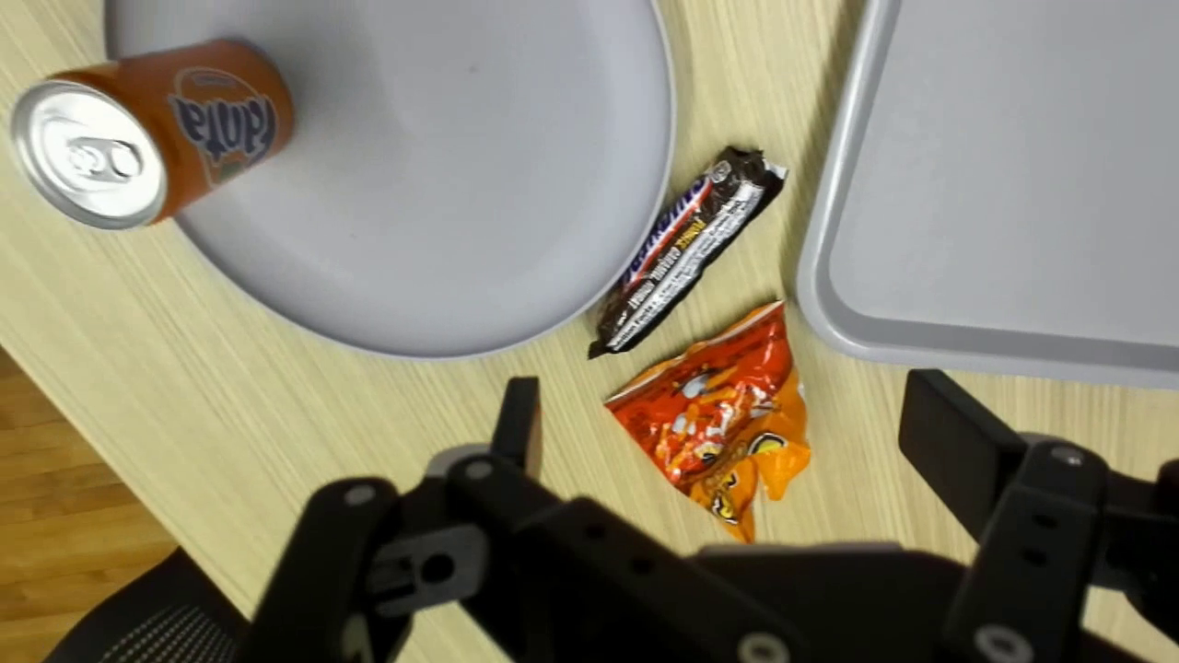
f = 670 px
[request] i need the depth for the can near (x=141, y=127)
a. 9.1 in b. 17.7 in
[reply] a
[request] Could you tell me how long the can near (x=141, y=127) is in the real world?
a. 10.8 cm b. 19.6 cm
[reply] a
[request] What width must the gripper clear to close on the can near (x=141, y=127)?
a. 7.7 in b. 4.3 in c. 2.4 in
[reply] c
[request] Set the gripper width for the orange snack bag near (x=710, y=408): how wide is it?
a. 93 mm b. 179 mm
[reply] a
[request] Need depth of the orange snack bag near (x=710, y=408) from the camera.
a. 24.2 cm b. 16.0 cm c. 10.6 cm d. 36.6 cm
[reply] d
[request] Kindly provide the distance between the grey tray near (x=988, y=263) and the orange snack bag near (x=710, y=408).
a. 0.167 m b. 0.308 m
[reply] a
